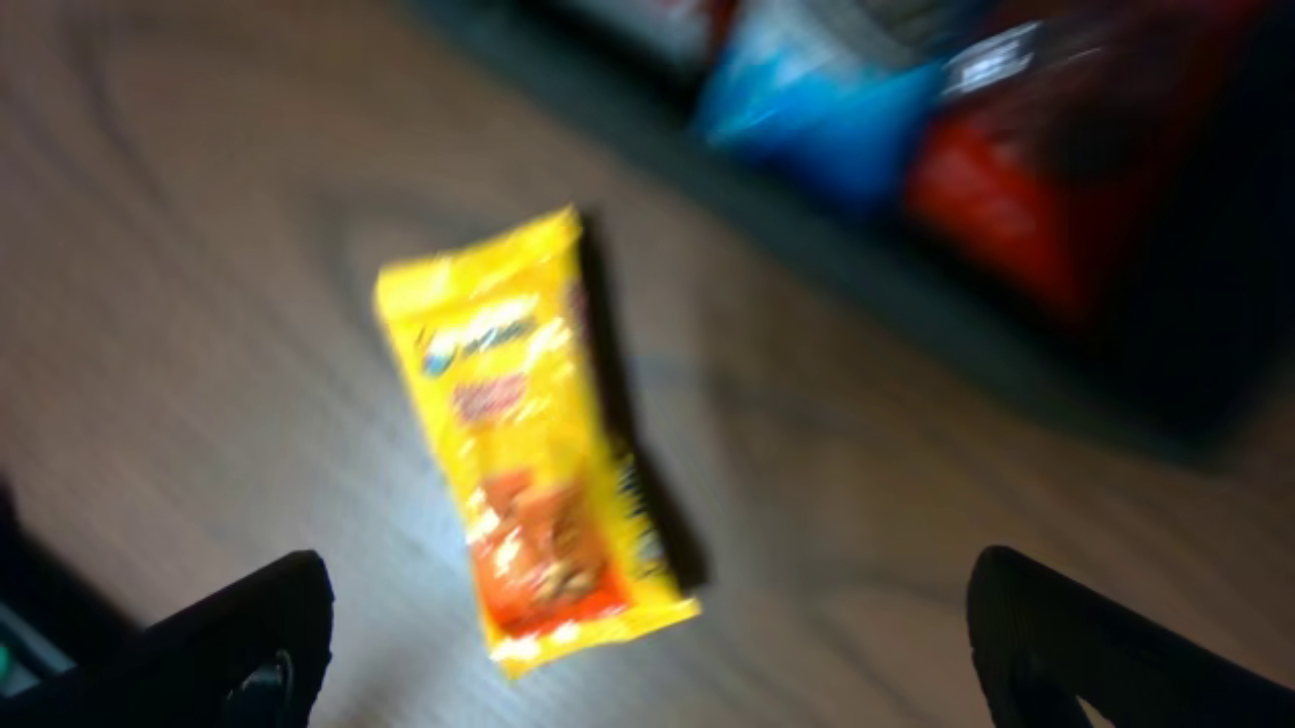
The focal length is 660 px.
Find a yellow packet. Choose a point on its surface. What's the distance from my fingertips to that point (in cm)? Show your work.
Where the fingertips would meet: at (640, 602), depth ≈ 9.5 cm
Yellow packet: at (478, 304), depth ≈ 19.0 cm
Ahead = object depth - fingertip depth = 19.0 - 9.5 = 9.5 cm
Right of the fingertips ≈ -4.7 cm
Down from the fingertips ≈ -5.1 cm
Straight-line distance = √(ahead² + right² + down²) = √(9.5² + (-4.7)² + (-5.1)²) = 11.8 cm
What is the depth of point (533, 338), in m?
0.19
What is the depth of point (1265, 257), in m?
0.18
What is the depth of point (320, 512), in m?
0.22
